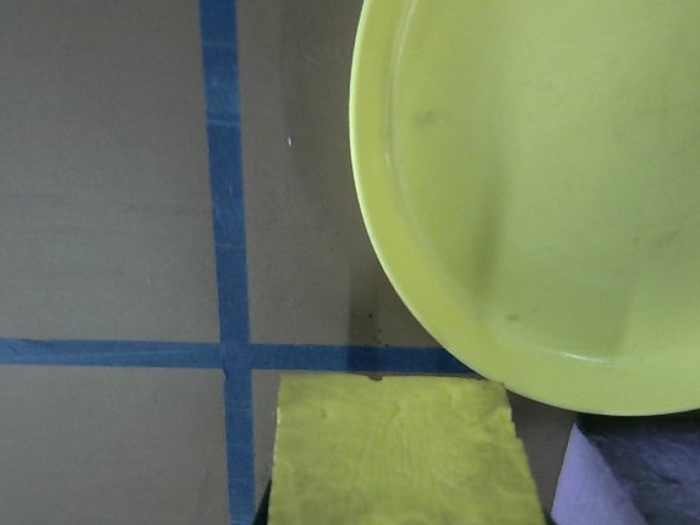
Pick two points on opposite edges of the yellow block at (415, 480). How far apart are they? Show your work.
Actual size ≈ 5.8 cm
Edge pixels: (273, 480), (531, 480)
Size in the image = 531 − 273 = 258 px
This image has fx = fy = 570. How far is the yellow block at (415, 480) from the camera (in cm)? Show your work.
Depth = focal length × actual size / size in the image = 570 × 5.8 / 258 = 12.8 cm
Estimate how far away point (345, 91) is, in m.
0.16
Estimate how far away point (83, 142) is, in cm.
16.8
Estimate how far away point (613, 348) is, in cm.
18.8
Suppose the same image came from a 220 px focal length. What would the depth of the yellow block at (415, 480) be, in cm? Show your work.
Depth = focal length × actual size / size in the image = 220 × 5.8 / 258 = 4.9 cm
